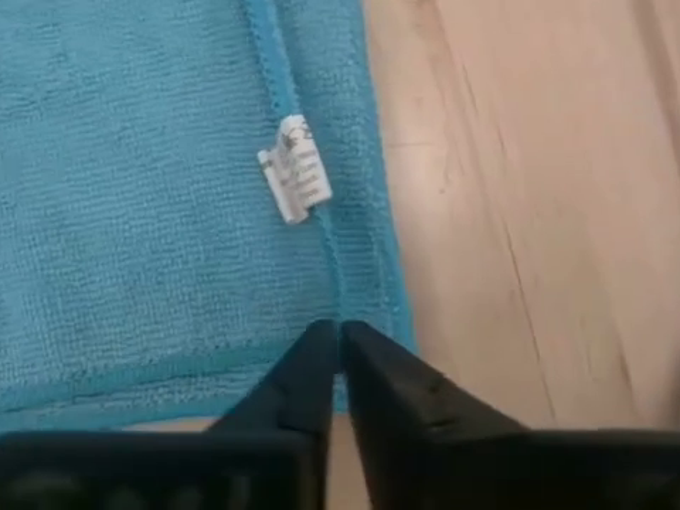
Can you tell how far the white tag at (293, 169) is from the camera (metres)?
around 0.114 m
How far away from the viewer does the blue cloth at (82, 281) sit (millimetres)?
around 119 mm
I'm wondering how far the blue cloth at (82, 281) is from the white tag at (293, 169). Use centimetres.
around 6.2 cm
